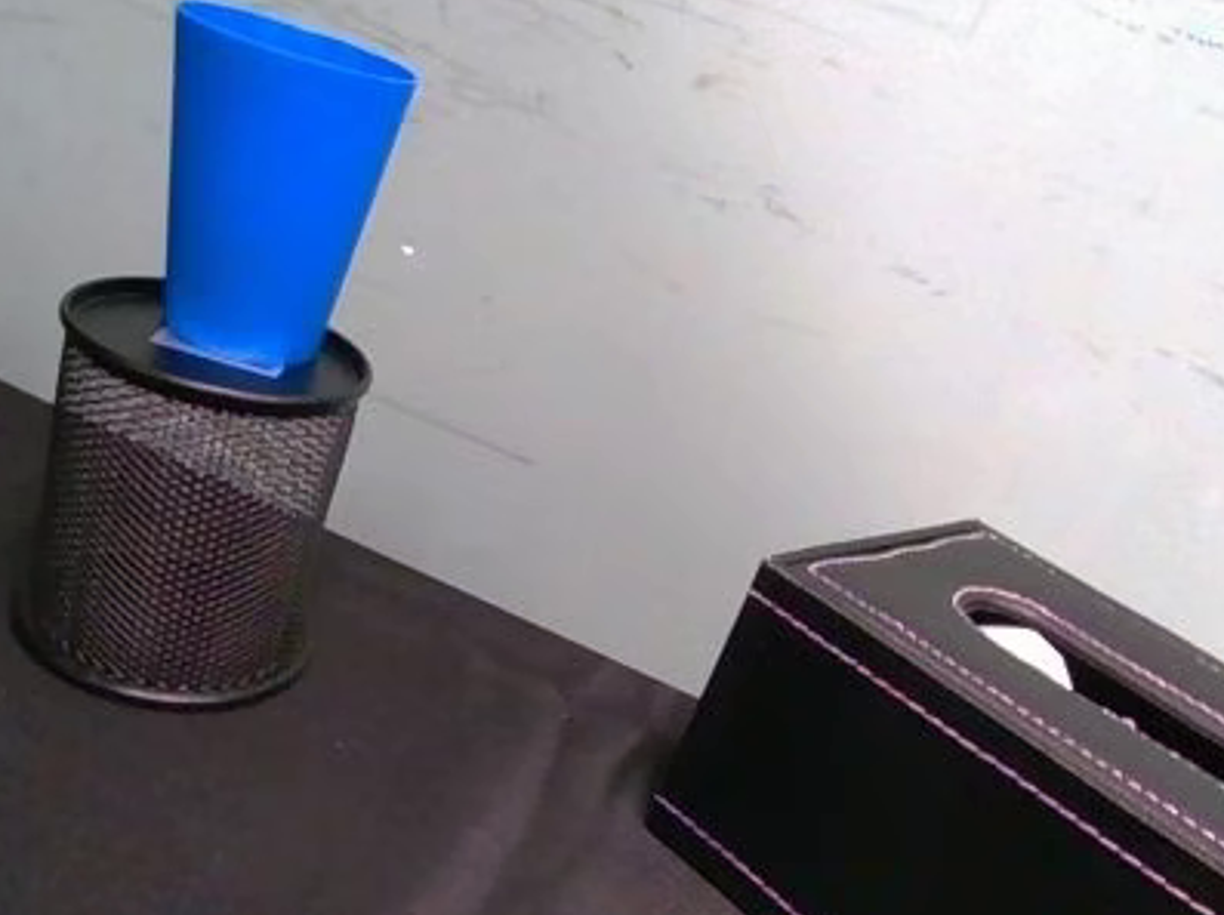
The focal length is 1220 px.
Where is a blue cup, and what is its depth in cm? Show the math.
Pixel: (285, 109)
Endpoints: (172, 164), (362, 228)
Size in pixels = sqrt((362 - 172)^2 + (228 - 164)^2) = 200 px
Actual size: about 5.0 cm
Depth = focal length * actual size / size in pixels = 1220 * 5.0 / 200 = 30.5 cm
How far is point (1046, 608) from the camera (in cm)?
35.8
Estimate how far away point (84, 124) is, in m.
0.74
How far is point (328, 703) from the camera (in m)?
0.37
